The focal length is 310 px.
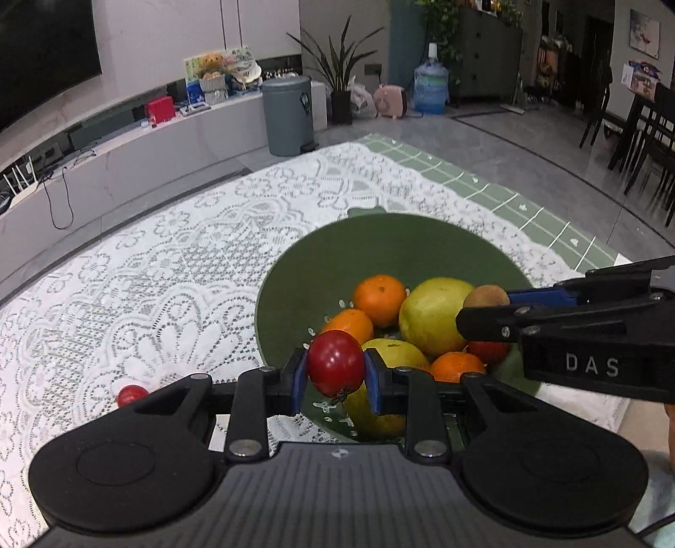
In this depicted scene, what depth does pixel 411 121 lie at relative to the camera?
1.957 m

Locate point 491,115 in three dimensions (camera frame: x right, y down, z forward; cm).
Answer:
(134.9, -147.2, 227.0)

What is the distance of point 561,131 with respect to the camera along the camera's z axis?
2248mm

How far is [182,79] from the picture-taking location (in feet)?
4.347

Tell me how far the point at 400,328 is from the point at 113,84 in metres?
1.829

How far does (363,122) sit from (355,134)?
25.6cm

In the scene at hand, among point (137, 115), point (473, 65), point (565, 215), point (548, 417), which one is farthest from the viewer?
point (473, 65)

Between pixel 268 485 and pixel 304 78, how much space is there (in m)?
1.694

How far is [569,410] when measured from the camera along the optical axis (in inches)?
8.21

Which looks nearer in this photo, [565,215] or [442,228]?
[442,228]

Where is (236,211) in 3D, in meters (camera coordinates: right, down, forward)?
(-0.146, -0.100, 0.427)

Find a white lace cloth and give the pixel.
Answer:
(168, 261)

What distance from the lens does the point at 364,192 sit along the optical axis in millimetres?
448

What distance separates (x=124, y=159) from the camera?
1.190m

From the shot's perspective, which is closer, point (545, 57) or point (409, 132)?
point (409, 132)

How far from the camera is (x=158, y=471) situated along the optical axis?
0.047m

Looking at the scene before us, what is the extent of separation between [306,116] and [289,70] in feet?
1.893

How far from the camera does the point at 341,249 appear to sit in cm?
26.6
